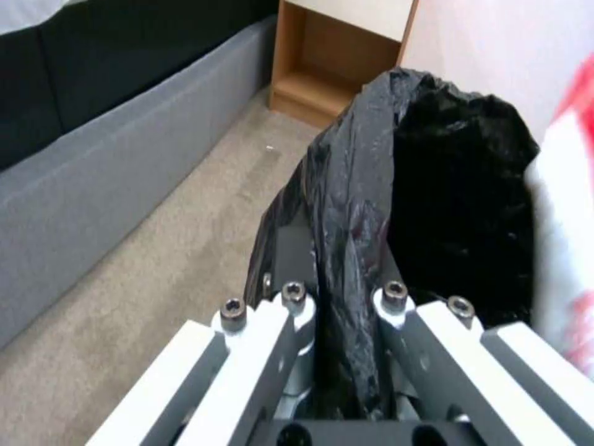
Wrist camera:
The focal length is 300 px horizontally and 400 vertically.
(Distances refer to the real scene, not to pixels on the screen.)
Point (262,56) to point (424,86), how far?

about 0.977 m

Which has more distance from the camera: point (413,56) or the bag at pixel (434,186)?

point (413,56)

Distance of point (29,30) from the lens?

about 0.377 m

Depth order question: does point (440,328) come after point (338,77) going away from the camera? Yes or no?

no

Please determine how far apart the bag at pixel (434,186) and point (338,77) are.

about 1.112 m

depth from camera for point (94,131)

about 0.493 m

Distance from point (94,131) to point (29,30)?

about 0.135 m

